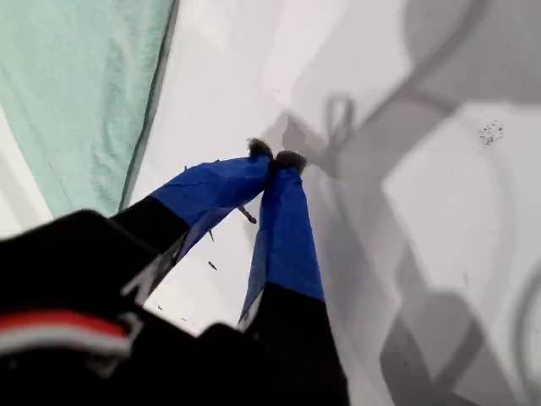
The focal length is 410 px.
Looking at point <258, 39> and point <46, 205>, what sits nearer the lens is point <258, 39>.
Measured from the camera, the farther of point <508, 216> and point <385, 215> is point <385, 215>.
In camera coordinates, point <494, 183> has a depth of 11.3 cm.
